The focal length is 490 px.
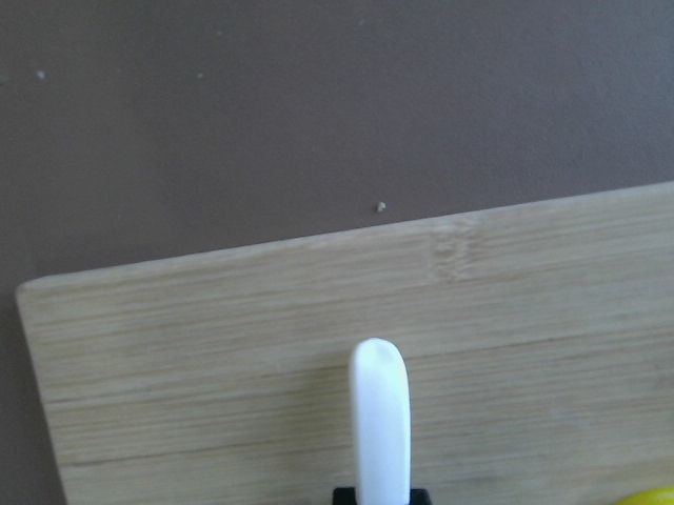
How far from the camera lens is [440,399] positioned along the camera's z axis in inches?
6.12

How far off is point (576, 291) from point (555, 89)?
66 millimetres

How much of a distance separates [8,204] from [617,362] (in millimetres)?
212

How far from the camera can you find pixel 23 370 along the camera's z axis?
0.595 ft

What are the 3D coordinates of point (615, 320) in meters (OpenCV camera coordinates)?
(0.085, 0.021, 0.149)

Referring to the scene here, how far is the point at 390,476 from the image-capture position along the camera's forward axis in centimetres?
14.2

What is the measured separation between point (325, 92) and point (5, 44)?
0.112 m

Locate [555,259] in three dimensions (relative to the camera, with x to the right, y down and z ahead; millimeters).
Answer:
(66, 3, 148)

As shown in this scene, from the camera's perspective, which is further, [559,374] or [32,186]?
[32,186]

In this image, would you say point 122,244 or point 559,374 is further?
point 122,244

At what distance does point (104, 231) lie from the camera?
17.3 centimetres

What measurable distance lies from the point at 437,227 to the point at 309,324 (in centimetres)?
5.0

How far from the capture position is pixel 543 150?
0.161m

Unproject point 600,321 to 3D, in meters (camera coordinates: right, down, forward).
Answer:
(0.081, 0.022, 0.150)

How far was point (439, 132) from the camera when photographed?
16.2 centimetres

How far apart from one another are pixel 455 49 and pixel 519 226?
0.202 ft

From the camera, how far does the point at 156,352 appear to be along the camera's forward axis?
0.159 m

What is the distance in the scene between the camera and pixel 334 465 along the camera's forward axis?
0.525ft

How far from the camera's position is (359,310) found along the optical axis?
153 mm

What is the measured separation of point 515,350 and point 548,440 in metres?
0.032
